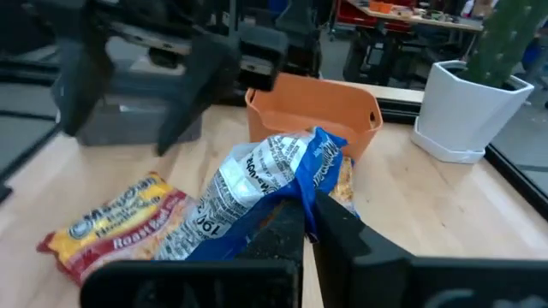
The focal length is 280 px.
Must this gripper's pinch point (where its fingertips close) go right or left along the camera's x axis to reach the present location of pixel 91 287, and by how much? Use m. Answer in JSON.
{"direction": "left", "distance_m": 0.034}

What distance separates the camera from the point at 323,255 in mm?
77

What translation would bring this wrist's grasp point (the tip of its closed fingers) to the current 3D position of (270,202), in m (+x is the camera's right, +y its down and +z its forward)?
(-0.012, -0.002, -0.012)

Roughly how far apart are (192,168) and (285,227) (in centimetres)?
33.4

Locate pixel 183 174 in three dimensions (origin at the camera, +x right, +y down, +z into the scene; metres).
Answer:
(-0.124, 0.027, 0.373)

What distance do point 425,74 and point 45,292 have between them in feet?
11.25

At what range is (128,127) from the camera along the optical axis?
1.277ft

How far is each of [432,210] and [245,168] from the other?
36.2 centimetres

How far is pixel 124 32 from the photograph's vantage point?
0.19 metres

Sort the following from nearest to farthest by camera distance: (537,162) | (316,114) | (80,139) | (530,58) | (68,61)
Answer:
(68,61) < (80,139) < (316,114) < (537,162) < (530,58)

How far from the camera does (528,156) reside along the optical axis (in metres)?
2.13

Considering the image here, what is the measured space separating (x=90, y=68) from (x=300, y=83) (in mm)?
349

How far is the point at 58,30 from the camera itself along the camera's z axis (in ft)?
0.54

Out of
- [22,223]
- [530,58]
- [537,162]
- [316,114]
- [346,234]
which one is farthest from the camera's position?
[530,58]

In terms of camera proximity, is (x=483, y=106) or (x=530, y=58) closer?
(x=483, y=106)

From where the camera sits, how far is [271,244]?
0.211 ft

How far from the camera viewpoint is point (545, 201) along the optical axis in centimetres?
39.7

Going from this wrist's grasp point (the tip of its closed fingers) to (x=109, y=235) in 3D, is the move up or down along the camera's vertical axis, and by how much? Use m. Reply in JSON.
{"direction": "down", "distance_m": 0.055}

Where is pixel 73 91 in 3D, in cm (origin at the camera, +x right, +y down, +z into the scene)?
(-12.0, -3.8, 16.3)

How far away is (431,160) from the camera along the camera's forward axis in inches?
18.57

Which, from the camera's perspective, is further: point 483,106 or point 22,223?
point 483,106

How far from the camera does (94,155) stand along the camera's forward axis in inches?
15.12

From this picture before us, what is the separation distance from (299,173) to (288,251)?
3.8cm

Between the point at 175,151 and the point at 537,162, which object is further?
the point at 537,162

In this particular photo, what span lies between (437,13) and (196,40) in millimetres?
3411

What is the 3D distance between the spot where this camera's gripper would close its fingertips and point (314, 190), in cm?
1.1

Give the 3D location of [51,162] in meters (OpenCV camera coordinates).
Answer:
(-0.297, 0.010, 0.363)
